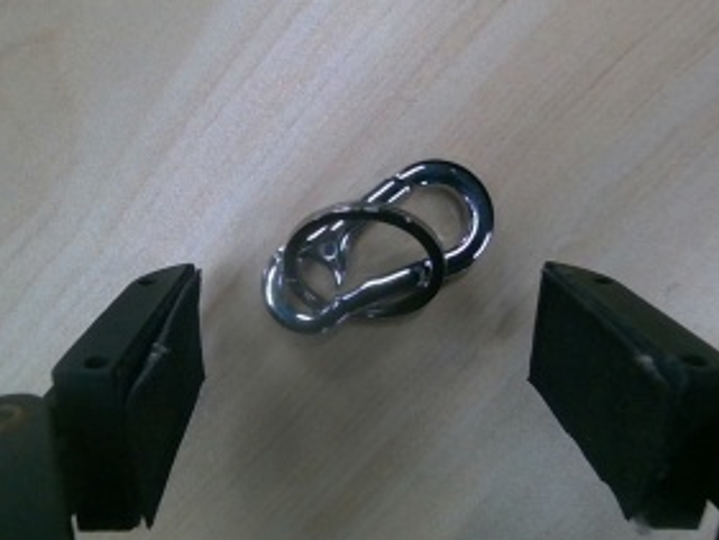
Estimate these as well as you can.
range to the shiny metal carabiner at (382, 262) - 0.116m
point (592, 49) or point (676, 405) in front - point (676, 405)
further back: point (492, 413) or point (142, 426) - point (492, 413)
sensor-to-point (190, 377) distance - 0.088m
